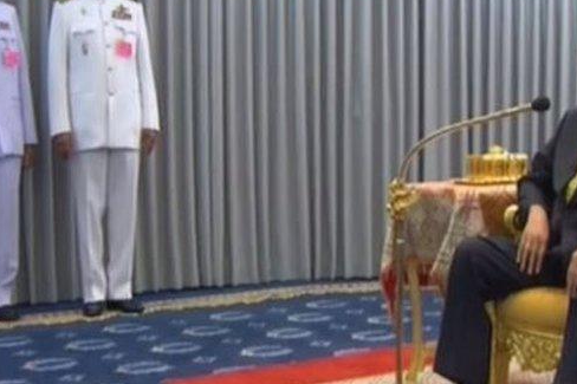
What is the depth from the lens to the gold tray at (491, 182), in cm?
370.7
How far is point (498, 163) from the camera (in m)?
3.758
